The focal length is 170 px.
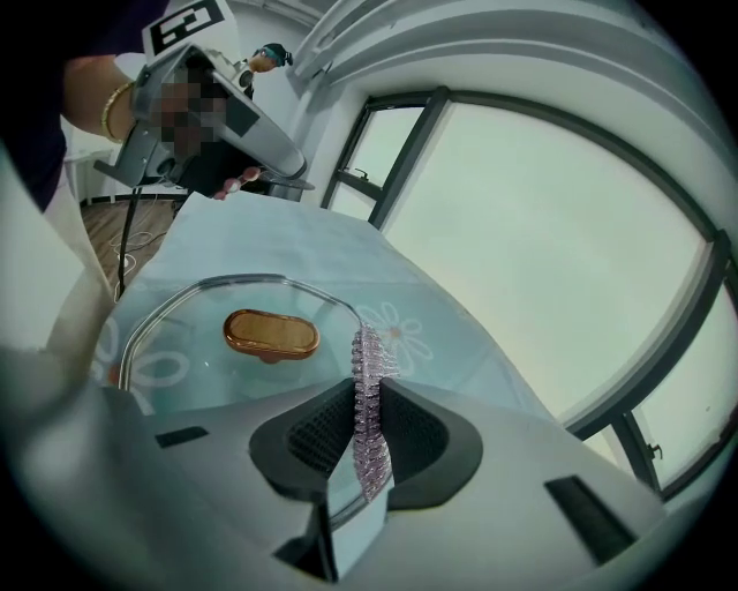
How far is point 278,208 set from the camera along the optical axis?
53.7 centimetres

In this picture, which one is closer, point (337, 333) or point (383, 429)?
point (383, 429)

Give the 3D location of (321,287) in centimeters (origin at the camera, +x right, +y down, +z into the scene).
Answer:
(-8.2, -1.0, 31.0)

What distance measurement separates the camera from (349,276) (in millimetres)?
387

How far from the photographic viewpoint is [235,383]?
0.135 metres

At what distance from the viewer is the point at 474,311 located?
82.2cm

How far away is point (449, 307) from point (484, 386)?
259 mm

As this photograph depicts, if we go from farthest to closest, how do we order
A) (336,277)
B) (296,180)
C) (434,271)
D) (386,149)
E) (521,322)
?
(296,180)
(386,149)
(434,271)
(521,322)
(336,277)

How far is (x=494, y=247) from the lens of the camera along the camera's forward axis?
0.733 metres

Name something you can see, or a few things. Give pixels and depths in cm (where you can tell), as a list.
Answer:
- scrubber [369, 411]: 9.5 cm
- lid [174, 330]

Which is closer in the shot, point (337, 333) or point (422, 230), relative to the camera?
point (337, 333)

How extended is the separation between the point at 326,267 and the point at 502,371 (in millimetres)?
502

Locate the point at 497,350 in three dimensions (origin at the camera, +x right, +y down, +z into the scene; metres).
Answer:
(0.388, 0.168, 0.429)

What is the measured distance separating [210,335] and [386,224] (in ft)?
4.381

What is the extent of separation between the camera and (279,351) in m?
0.116

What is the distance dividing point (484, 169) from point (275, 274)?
111.6 cm

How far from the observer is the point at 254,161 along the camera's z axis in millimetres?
109

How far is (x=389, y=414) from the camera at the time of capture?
0.090 meters
